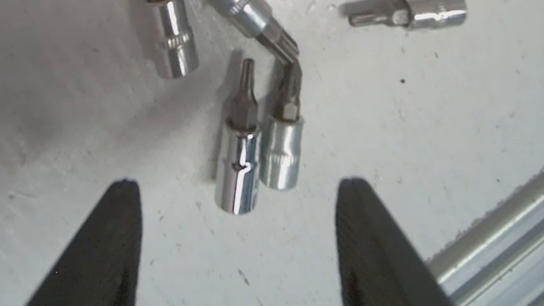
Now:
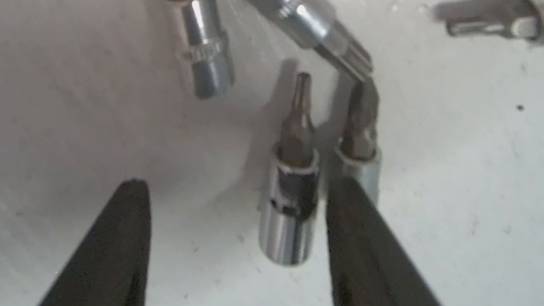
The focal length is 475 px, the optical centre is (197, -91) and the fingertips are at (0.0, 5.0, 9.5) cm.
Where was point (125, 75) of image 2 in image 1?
[108, 67]
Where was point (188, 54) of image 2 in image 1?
[164, 43]
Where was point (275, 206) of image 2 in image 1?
[226, 164]
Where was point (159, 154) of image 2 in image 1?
[134, 133]
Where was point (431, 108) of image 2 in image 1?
[340, 84]
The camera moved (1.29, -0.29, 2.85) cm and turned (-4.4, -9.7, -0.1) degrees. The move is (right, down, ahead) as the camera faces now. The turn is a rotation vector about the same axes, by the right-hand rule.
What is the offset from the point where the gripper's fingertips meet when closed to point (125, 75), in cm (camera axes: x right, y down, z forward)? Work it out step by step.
In image 1: (108, 67)
Lens distortion: small
Without the rotation = (108, 67) rotated by (4.4, 9.7, 0.1) degrees = (190, 25)
Shift in x = 190 - 125 = 65 px
Pixels from centre = 190 - 197 = -7 px
Depth = (focal length · move right - pixels from centre · move ahead) / shift = (475 · 1.29 - (-7) · 2.85) / 65 = (612.75 - (-19.95)) / 65 = 632.7 / 65 = 9.7 cm
Right of the camera ≈ -1.5 cm
Down from the camera ≈ 3.2 cm
Offset = (right, down, depth) - fingertips = (-1.5, 3.2, 9.7) - (0.0, 5.0, 9.5) = (-1.5, -1.8, 0.2) cm
Between the fingers? maybe
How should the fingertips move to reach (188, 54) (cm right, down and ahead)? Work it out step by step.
In image 1: (164, 43)
Lens distortion: small
Without the rotation = (164, 43) rotated by (4.4, 9.7, 0.1) degrees = (244, 5)
Shift in x = 244 - 188 = 56 px
Pixels from centre = 244 - 197 = 47 px
Depth = (focal length · move right - pixels from centre · move ahead) / shift = (475 · 1.29 - 47 · 2.85) / 56 = (612.75 - 133.95) / 56 = 478.8 / 56 = 8.6 cm
Right of the camera ≈ -0.2 cm
Down from the camera ≈ 2.4 cm
Offset = (right, down, depth) - fingertips = (-0.2, 2.4, 8.6) - (0.0, 5.0, 9.5) = (-0.2, -2.6, -0.9) cm
Between the fingers? no
